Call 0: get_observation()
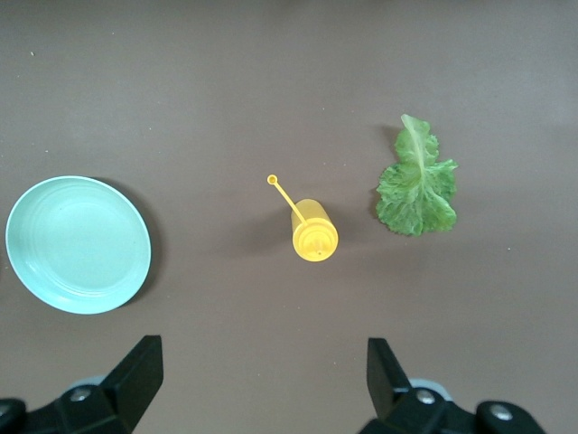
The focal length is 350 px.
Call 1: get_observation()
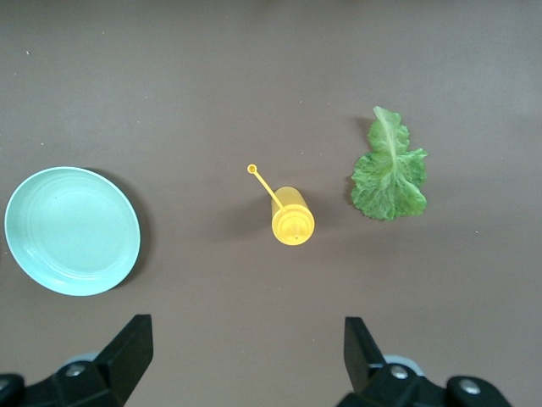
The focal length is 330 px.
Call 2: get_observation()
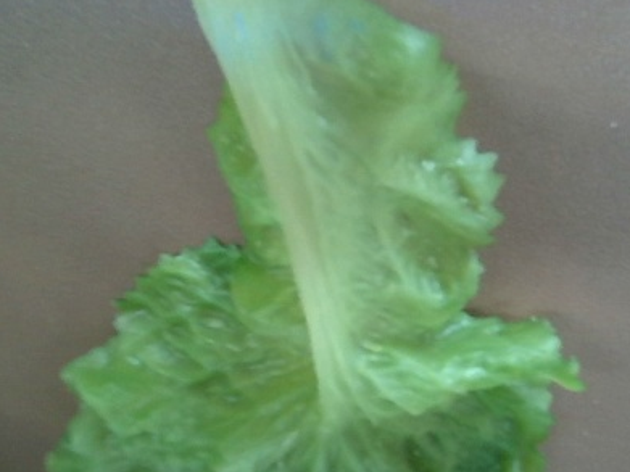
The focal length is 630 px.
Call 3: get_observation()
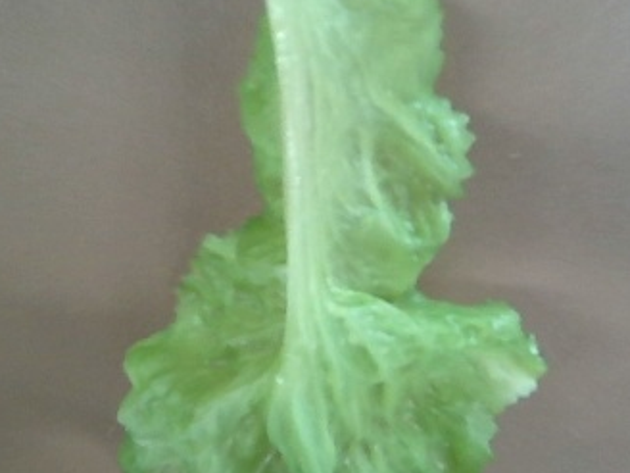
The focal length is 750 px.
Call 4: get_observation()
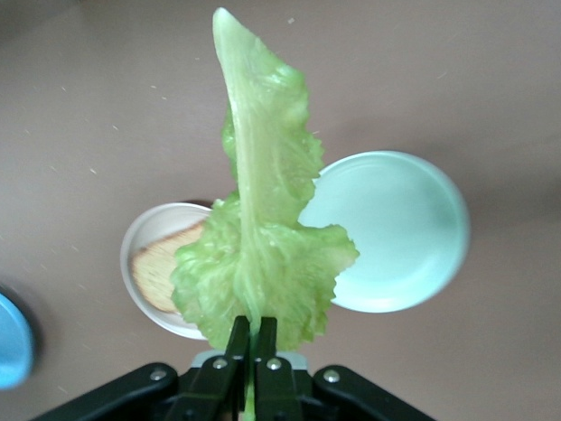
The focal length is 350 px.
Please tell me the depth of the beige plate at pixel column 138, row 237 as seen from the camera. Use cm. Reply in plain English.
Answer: It's roughly 47.1 cm from the lens.
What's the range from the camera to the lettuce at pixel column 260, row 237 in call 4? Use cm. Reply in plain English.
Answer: 13.7 cm from the camera.
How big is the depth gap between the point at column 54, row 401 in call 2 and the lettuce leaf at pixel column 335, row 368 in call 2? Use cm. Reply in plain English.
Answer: by 3.8 cm
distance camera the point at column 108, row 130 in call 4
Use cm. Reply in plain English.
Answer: Roughly 46.2 cm from the viewpoint.
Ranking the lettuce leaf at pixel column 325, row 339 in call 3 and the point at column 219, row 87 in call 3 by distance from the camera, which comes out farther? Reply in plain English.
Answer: The point at column 219, row 87 in call 3 is more distant.
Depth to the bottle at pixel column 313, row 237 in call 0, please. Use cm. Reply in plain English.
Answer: 35.5 cm or so.
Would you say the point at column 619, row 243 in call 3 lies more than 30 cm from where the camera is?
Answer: Nope
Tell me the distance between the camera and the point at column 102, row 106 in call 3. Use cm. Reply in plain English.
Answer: It's roughly 18.0 cm from the lens.
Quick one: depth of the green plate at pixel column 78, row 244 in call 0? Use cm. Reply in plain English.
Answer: Roughly 50.2 cm.
